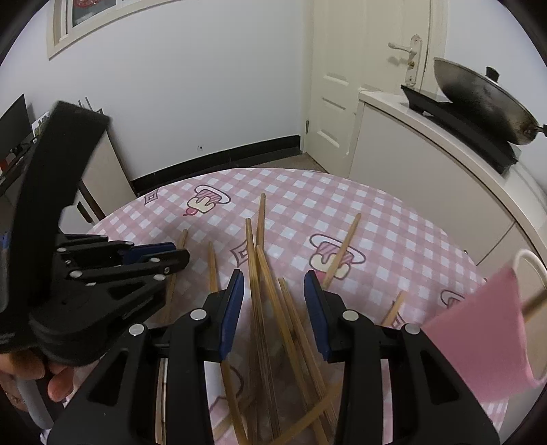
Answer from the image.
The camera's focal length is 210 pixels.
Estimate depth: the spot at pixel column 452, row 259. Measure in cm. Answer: 16.7cm
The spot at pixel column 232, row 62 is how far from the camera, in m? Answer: 1.022m
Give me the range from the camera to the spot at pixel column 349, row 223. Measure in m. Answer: 0.205m
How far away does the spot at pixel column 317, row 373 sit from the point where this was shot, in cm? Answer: 10.8cm
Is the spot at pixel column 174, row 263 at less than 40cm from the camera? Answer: yes
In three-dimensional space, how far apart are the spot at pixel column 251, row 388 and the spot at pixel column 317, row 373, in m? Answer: 0.044m
